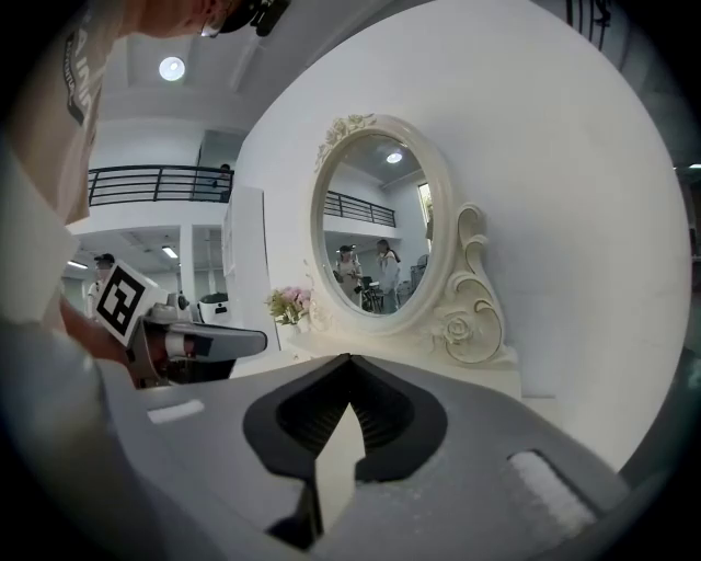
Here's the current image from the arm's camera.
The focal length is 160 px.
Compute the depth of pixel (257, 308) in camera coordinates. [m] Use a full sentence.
The scene depth at pixel (257, 308) is 1.106m.
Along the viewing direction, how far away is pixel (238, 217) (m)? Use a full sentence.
The z-distance from the camera to pixel (238, 217) is 1.043m.
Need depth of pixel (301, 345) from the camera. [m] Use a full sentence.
The scene depth at pixel (301, 345) is 0.572m.
